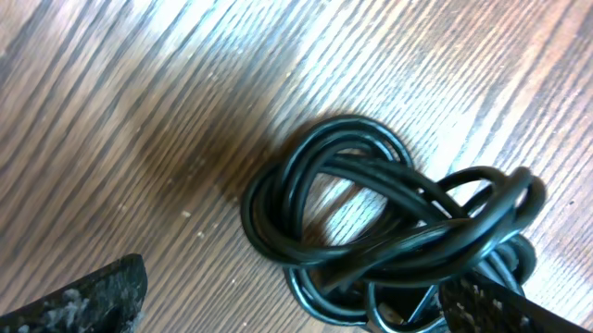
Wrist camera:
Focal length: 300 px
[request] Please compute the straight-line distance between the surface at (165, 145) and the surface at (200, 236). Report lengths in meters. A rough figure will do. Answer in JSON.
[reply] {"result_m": 0.04}
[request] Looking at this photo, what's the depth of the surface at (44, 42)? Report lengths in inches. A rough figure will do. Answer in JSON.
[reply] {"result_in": 4}
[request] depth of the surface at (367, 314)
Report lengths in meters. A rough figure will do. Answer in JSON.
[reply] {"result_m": 0.11}
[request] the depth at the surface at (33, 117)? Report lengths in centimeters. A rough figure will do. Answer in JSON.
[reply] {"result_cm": 10}
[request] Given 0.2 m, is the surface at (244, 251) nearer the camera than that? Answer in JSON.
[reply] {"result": true}
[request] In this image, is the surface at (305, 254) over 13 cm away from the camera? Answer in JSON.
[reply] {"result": false}
